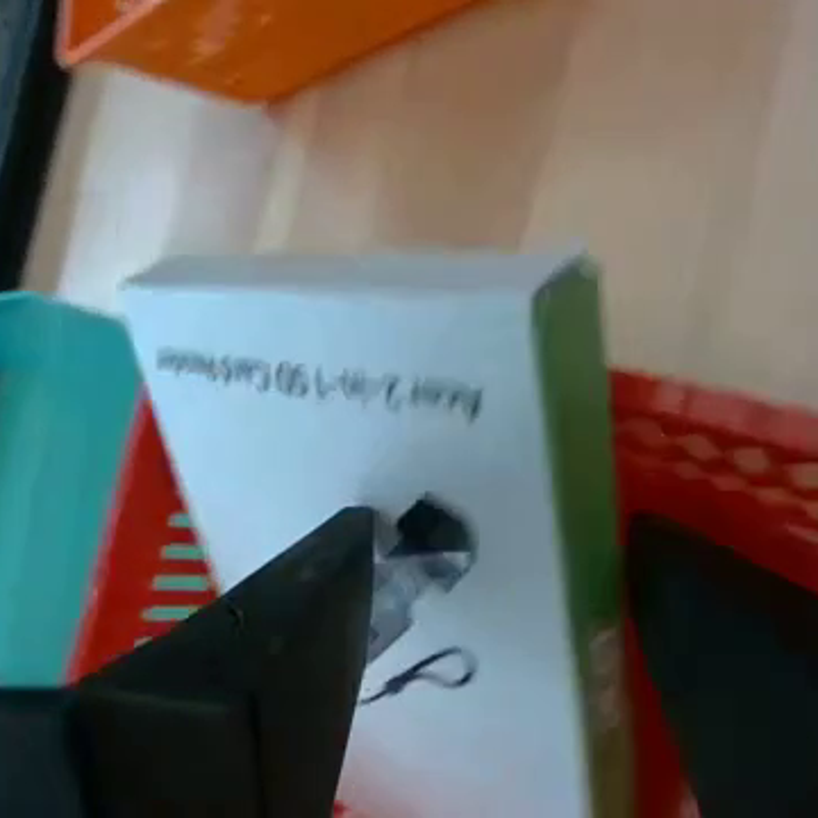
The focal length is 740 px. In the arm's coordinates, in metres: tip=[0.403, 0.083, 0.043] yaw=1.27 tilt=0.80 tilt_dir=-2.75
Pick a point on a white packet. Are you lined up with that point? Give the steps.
White packet: pixel (360, 455)
Where the gripper would land if lowered vertically: (481, 545)
Gap right in the picture ≈ -0.010 m
Gap up in the picture ≈ 0.012 m
Picture right, in the arm's axes = (cos(yaw), sin(yaw)) = (cos(1.27), sin(1.27)) = (0.296, 0.955)
Picture up, in the arm's axes = (-sin(yaw), cos(yaw)) = (-0.955, 0.296)
Move = gap right × picture right + gap up × picture up = -0.010 × (0.296, 0.955) + 0.012 × (-0.955, 0.296) = (-0.014, -0.006) m
Target = tip + move = (0.403, 0.083) + (-0.014, -0.006) = (0.389, 0.077) m
Distance to move = √((-0.014)² + (-0.006)²) = 0.015 m
Lined up (within 0.02 m)? 0.015 < 0.02, so yes
